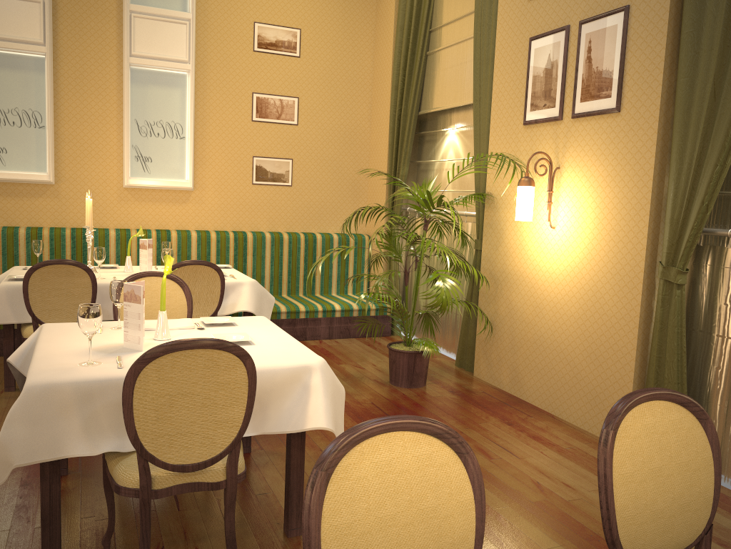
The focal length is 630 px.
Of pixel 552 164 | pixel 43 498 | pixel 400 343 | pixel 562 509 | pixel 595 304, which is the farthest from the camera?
pixel 400 343

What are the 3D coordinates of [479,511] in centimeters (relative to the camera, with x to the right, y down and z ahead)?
(26, 53, 142)

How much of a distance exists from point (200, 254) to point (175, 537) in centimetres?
408

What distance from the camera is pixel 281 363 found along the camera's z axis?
254 cm

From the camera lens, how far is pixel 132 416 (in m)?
2.05

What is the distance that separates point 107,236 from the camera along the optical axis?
6025mm

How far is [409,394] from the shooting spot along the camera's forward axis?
4682mm

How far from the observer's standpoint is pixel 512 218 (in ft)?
15.7

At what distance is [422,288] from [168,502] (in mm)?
3945

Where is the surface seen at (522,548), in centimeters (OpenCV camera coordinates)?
(66, 115, 265)

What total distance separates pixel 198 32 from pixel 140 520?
5.34m

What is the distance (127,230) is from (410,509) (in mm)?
5434

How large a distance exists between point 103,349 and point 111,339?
0.19m

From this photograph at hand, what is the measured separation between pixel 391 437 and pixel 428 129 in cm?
539

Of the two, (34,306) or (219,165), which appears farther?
(219,165)

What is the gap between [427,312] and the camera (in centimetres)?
520

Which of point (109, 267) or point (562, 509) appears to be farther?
point (109, 267)

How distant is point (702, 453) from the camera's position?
1715 millimetres

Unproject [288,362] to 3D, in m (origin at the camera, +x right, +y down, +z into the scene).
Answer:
(-0.31, 0.35, 2.56)

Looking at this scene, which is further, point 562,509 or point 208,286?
point 208,286

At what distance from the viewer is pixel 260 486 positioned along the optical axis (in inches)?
122

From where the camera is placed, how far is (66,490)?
9.80 ft

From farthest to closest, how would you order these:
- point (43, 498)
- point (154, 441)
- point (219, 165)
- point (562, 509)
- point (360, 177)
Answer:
point (360, 177)
point (219, 165)
point (562, 509)
point (43, 498)
point (154, 441)
